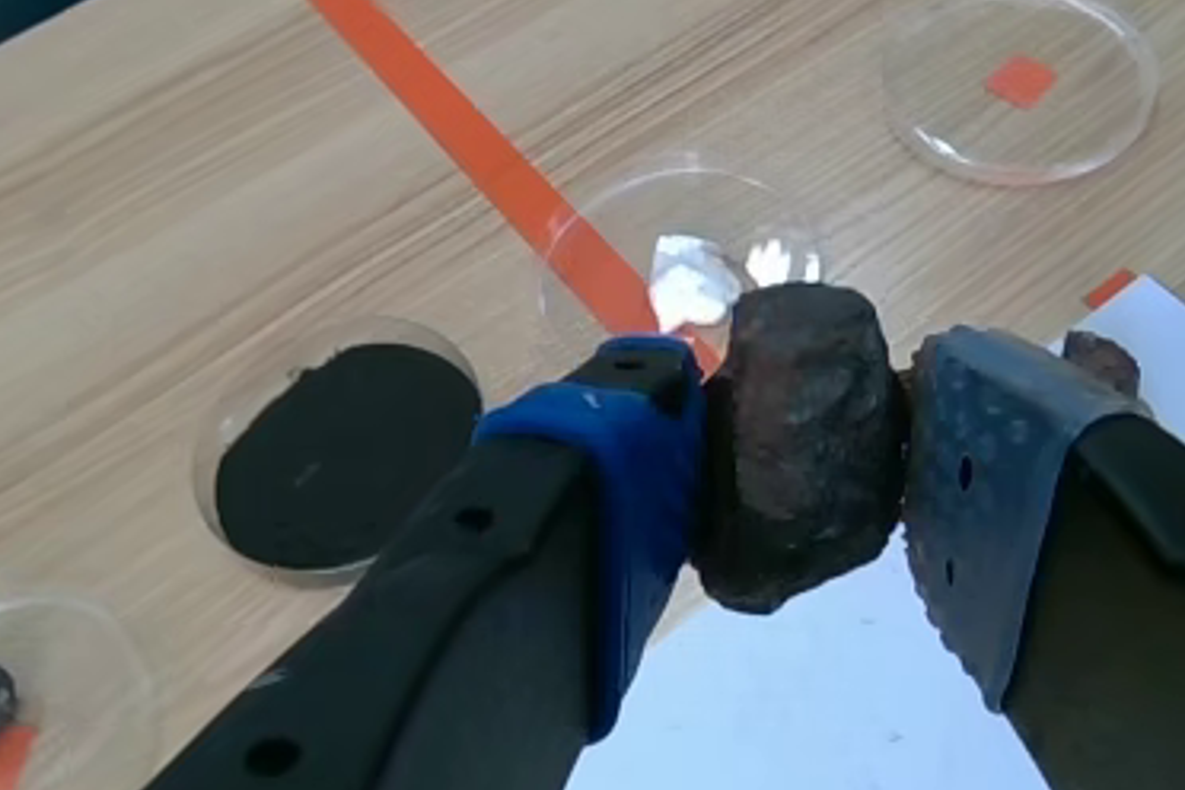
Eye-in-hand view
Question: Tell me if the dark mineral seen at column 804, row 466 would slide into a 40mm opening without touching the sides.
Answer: yes

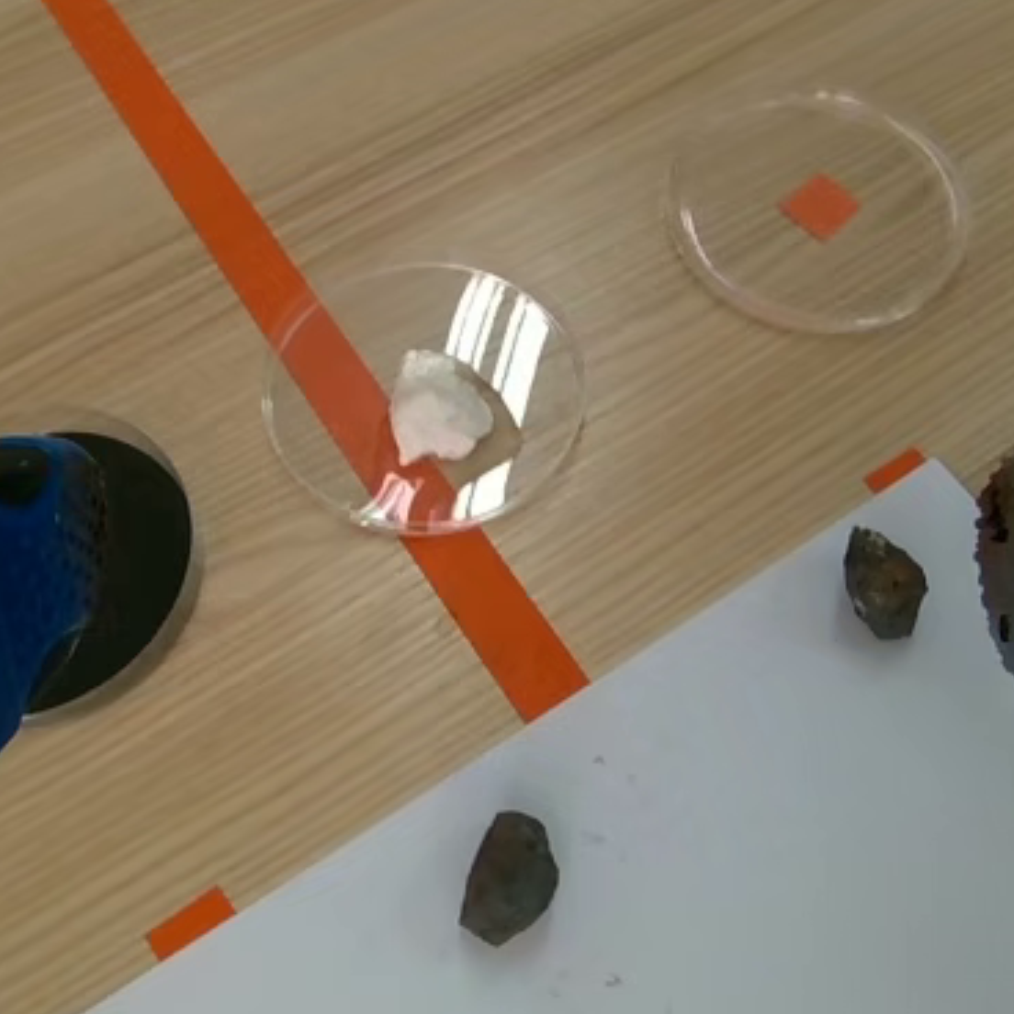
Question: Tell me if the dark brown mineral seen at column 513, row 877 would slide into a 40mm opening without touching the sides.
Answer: yes

